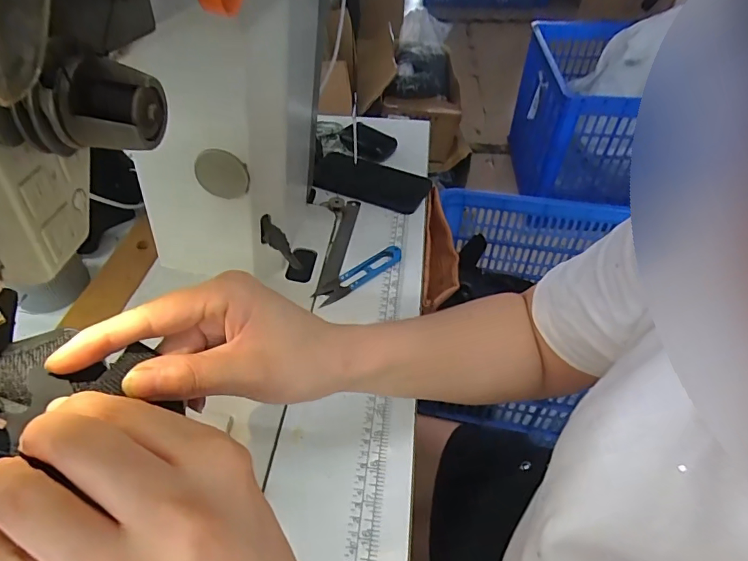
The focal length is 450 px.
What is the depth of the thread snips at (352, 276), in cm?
49.9
